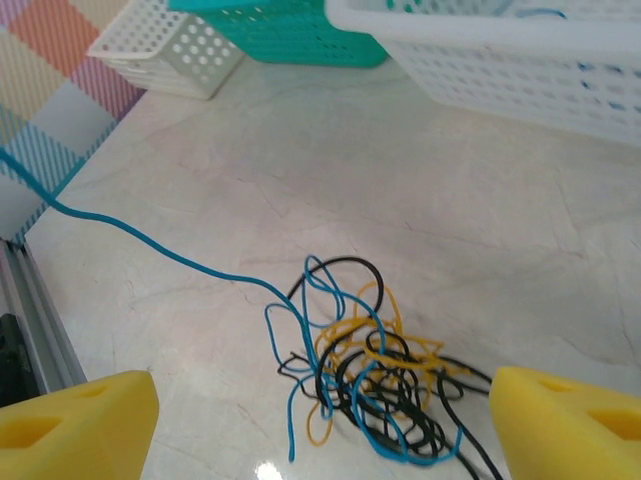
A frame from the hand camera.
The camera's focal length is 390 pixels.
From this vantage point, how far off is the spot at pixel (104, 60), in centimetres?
55.2 centimetres
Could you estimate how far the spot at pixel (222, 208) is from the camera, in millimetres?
371 millimetres
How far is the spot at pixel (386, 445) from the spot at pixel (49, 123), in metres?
0.665 metres
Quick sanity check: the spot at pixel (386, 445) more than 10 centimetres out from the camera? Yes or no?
yes
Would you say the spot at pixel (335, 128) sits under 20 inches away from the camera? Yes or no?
yes
